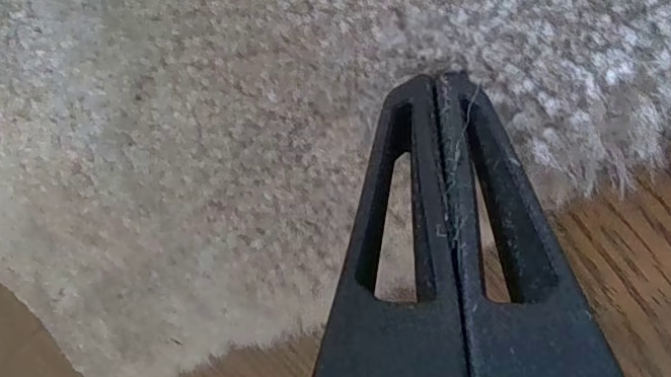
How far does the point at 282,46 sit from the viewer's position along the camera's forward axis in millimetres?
148

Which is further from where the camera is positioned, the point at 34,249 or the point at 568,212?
the point at 34,249

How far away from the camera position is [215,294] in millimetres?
217

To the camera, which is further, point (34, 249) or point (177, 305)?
point (34, 249)

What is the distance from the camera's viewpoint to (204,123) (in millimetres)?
176

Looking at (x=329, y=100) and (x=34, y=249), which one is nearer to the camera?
(x=329, y=100)

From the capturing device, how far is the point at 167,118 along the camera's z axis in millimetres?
184

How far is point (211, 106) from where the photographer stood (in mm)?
171

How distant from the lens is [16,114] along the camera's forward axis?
22.7 cm

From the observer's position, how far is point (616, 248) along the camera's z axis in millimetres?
130

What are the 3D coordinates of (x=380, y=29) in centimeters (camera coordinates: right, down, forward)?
(0.9, -3.2, 13.1)

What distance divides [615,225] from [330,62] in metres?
0.07

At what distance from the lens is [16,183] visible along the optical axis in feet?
0.82

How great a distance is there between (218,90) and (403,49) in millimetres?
57

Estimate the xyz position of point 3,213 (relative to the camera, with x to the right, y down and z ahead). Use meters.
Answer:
(-0.128, 0.009, 0.265)

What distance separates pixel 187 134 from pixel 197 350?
3.85 inches

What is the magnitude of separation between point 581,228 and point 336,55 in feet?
0.21

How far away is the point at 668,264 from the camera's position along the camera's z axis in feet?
0.41

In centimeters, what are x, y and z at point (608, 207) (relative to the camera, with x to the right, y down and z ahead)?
(5.3, 0.4, 12.5)

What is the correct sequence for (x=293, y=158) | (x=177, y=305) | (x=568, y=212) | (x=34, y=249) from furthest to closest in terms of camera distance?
(x=34, y=249) > (x=177, y=305) > (x=293, y=158) > (x=568, y=212)

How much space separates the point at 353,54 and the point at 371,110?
0.043 ft

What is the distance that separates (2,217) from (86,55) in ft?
0.35

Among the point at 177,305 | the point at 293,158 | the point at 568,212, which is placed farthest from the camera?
the point at 177,305
